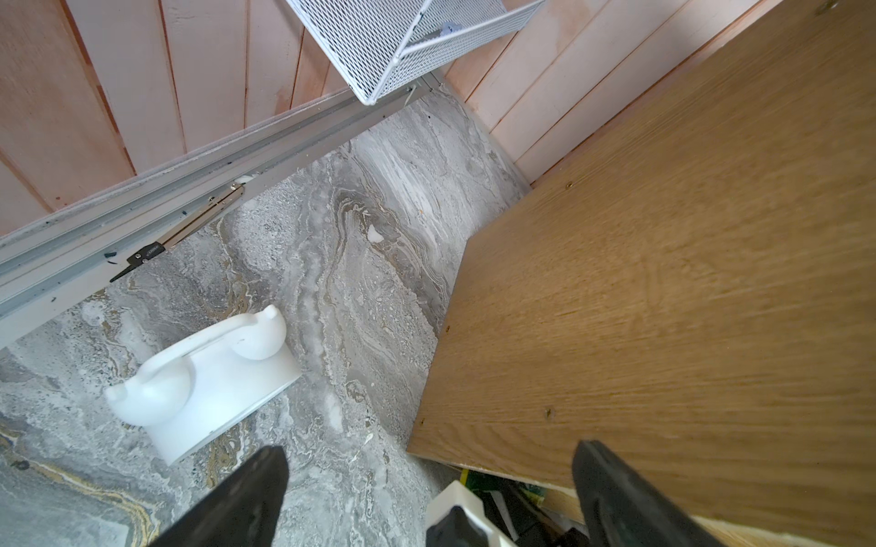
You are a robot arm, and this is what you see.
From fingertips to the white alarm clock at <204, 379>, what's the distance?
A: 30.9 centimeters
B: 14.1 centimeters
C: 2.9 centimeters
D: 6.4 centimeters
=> B: 14.1 centimeters
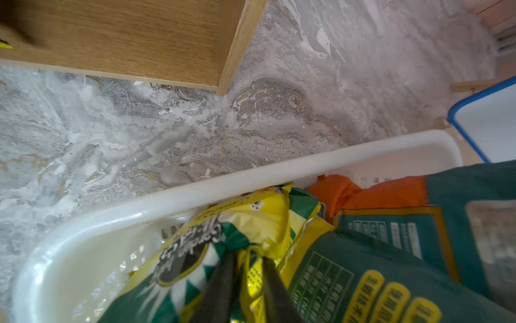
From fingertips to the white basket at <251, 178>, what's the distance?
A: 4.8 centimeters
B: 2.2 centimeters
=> A: 4.8 centimeters
